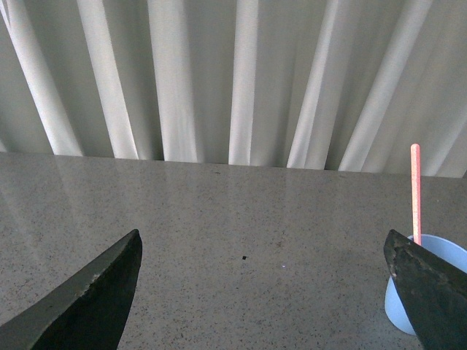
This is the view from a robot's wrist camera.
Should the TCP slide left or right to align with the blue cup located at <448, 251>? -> Right.
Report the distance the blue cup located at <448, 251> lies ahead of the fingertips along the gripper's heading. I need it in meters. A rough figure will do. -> 0.17 metres.
